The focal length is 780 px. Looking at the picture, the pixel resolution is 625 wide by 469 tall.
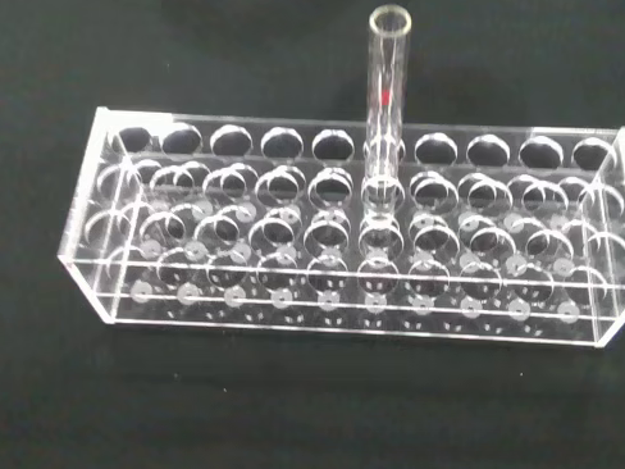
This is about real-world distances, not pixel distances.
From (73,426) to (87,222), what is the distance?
3.88 inches

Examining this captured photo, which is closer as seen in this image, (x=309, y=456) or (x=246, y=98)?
(x=309, y=456)

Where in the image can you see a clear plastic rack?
[357,231]

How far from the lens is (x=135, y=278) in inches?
15.01

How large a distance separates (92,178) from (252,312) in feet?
0.330

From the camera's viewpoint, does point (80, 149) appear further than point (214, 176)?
Yes

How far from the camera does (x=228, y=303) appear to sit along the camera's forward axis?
1.273 ft

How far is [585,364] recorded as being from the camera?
1.255 ft

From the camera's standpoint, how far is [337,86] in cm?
46.8

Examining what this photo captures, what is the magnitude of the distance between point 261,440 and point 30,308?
0.138 metres

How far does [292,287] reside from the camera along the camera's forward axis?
37.0 centimetres

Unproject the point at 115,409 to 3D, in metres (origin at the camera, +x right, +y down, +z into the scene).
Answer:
(-0.093, 0.083, 0.378)

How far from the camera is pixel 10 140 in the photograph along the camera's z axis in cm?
45.4

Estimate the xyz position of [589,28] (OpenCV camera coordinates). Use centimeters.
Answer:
(17.3, -12.9, 48.4)

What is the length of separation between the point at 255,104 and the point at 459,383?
20.0cm

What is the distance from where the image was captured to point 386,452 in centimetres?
36.5

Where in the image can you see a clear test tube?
[386, 92]

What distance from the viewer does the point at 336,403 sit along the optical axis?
376 mm
